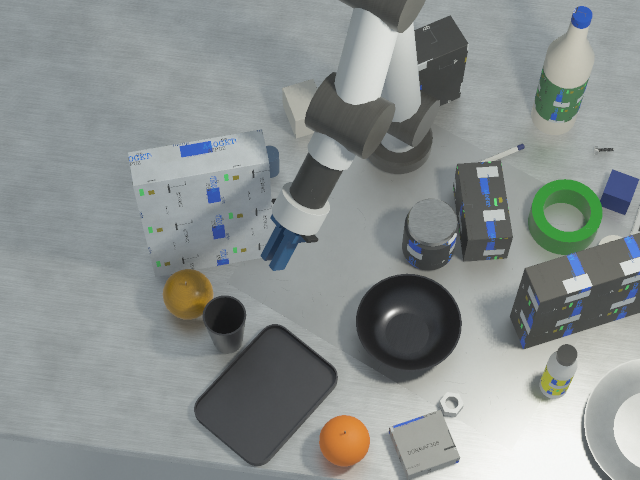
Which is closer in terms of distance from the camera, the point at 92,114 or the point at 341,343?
the point at 341,343

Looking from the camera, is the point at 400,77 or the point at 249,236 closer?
the point at 400,77

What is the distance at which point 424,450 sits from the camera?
2187 mm

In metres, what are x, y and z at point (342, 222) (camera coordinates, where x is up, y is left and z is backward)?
(0.029, -0.037, -2.381)

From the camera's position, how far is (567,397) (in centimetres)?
225.2

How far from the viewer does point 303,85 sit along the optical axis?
2.425m

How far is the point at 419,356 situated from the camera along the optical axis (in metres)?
2.274

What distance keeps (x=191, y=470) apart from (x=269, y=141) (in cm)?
81.5

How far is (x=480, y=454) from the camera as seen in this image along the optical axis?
2.212 metres

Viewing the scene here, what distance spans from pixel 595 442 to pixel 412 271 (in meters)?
0.396

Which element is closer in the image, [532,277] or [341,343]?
[532,277]

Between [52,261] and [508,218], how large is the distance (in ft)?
2.409

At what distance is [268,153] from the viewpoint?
2.373 metres

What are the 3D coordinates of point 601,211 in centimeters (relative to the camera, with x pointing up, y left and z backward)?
(4.6, -45.2, -233.7)

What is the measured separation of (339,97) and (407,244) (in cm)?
41.2

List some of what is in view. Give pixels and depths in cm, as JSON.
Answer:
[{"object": "bottle", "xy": [559, 372], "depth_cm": 215.9}, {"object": "block", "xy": [619, 192], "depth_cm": 235.3}]

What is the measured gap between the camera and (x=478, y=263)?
7.709 feet

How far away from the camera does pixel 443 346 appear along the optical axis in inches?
89.21
